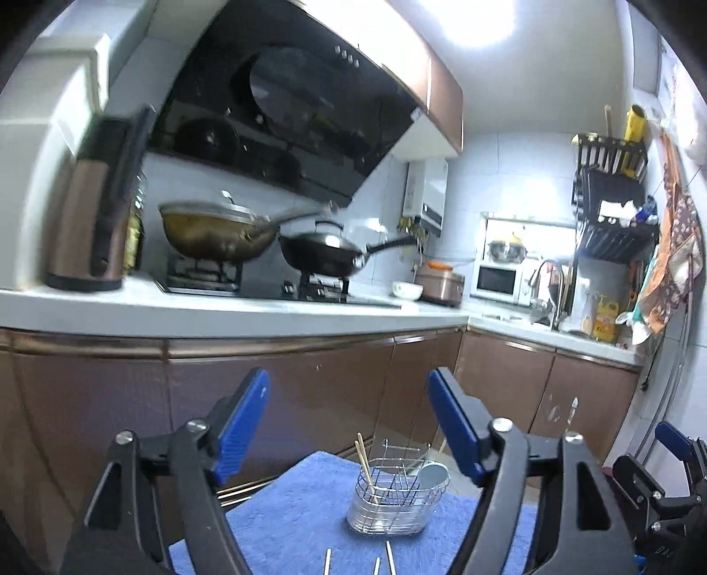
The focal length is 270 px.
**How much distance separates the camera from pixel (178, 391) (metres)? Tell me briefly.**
Pixel (178, 391) appears at a camera distance of 0.324 metres.

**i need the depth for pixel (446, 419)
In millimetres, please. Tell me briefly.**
The camera sees pixel (446, 419) at a depth of 96 millimetres.

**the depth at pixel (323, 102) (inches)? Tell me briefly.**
The range from the camera to pixel (323, 102) is 26.5 inches.

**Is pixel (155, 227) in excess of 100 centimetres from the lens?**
no

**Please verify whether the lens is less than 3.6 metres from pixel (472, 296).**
yes

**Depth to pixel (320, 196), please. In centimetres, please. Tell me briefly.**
Relative to the camera, pixel (320, 196) sits at a depth of 109.2 centimetres.

